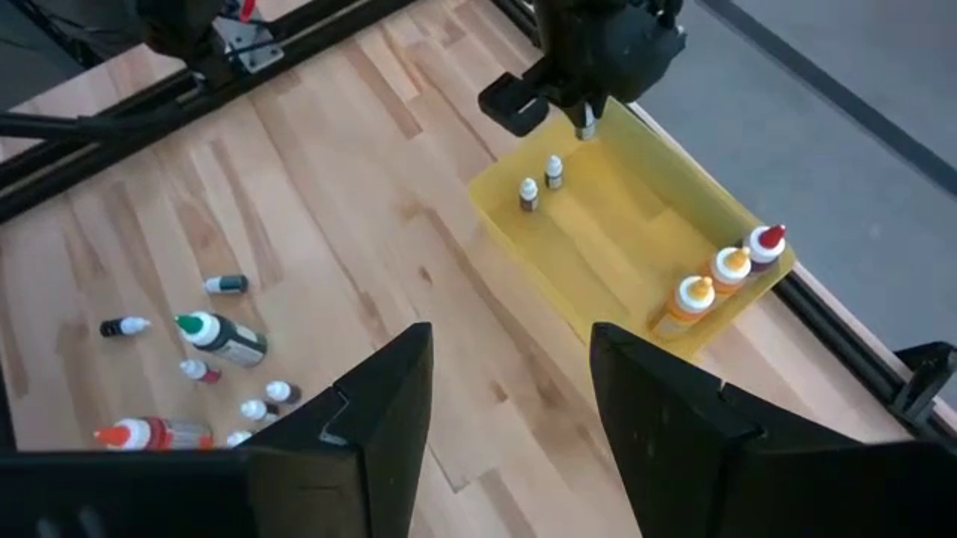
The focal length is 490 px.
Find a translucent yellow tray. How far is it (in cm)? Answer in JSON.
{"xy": [625, 230], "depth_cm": 51.4}
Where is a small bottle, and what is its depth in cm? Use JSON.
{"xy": [220, 336], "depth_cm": 43.4}
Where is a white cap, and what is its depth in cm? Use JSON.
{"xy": [530, 187], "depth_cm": 50.0}
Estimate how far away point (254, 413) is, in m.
0.446
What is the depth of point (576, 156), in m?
0.555
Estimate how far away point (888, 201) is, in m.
1.379
